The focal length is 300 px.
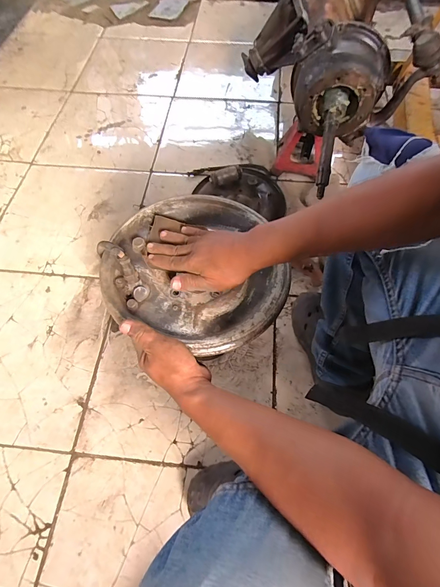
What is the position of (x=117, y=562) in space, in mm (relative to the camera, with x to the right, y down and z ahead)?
(-185, 483, 537)

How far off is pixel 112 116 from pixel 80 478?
1.125 metres

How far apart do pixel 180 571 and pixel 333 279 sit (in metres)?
0.465

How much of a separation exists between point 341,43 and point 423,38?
136 mm

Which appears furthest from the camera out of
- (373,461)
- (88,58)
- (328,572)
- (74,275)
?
(88,58)

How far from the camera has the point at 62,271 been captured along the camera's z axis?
2.609 feet

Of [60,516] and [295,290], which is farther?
[295,290]

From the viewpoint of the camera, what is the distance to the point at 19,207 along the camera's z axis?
88.6 cm

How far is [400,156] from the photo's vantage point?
401mm

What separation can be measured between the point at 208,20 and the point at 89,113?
2.637ft

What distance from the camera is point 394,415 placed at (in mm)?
324

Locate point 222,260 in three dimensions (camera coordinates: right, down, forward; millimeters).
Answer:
(3, -42, 380)

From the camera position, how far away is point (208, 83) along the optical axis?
119.2 centimetres

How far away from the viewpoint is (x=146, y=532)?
1.822 feet

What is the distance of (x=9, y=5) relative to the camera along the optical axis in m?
1.387

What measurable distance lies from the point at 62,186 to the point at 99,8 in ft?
3.497

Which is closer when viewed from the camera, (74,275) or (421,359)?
(421,359)

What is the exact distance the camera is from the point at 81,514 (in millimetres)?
566

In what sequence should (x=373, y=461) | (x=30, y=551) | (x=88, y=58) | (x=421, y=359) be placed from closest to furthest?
(x=373, y=461)
(x=421, y=359)
(x=30, y=551)
(x=88, y=58)

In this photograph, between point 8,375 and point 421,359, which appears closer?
point 421,359

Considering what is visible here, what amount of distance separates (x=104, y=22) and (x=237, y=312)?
1639 mm

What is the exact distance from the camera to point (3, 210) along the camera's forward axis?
0.879 m

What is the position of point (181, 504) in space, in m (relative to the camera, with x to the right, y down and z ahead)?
(-0.074, 0.403, 0.572)
